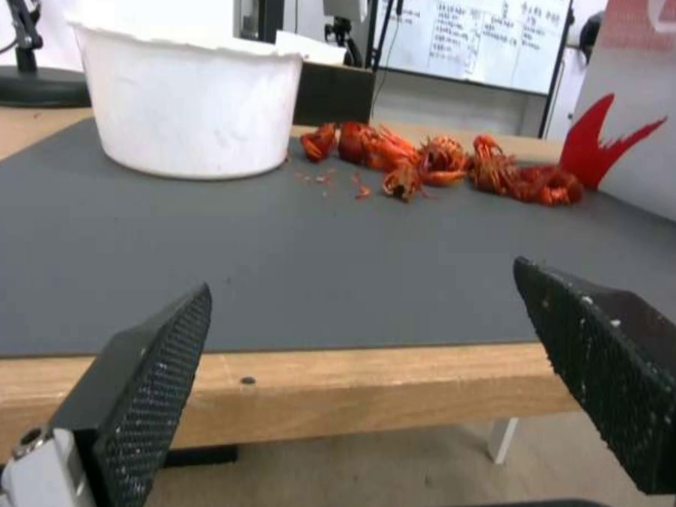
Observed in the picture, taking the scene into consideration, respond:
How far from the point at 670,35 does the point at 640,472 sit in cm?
51.5

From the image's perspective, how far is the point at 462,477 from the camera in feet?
3.639

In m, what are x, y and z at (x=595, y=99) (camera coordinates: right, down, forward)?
(0.356, -0.160, 0.505)

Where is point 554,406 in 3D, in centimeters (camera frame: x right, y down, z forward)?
(11.3, 6.0, 19.2)

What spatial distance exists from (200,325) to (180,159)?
9.29 inches

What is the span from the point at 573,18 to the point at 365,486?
2874mm

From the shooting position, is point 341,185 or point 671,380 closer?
point 671,380

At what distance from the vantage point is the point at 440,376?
17.1cm

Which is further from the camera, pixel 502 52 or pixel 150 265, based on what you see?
pixel 502 52

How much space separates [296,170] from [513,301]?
0.790 ft

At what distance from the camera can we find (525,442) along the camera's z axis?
1247 mm

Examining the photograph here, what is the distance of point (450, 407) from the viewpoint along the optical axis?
0.578 feet

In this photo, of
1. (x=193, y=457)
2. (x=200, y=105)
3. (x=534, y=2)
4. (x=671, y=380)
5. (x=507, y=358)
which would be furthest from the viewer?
(x=534, y=2)

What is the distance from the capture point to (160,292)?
18.7 centimetres

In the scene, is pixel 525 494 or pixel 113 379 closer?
pixel 113 379

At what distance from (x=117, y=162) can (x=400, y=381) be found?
0.999ft

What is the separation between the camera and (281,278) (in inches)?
8.47

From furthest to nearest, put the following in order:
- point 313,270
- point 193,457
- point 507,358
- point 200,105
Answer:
point 193,457 → point 200,105 → point 313,270 → point 507,358

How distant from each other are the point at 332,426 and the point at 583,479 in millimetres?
1368

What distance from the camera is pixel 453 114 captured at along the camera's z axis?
299.1 cm

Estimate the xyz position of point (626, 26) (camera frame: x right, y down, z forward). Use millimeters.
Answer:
(366, -216, 464)

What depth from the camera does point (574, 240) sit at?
0.339 meters

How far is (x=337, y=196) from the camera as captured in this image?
13.56 inches
